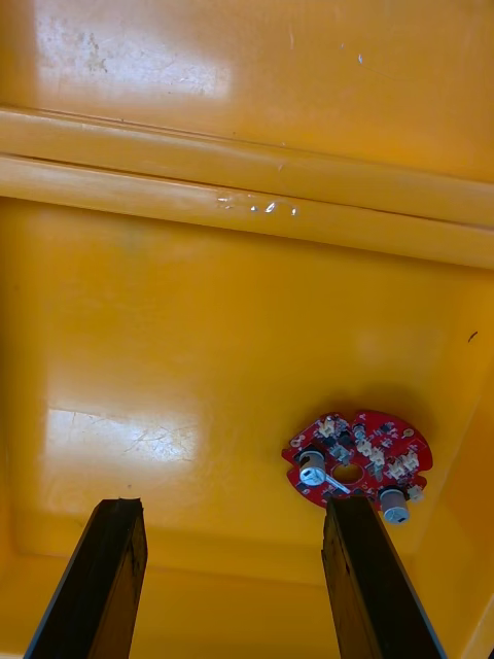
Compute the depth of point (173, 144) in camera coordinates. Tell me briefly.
The camera sees point (173, 144) at a depth of 5.8 in.
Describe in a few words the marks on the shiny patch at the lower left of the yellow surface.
Thin, irregular scratches
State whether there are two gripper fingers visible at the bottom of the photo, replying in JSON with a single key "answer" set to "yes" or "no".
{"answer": "yes"}
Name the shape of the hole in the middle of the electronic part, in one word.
Oval
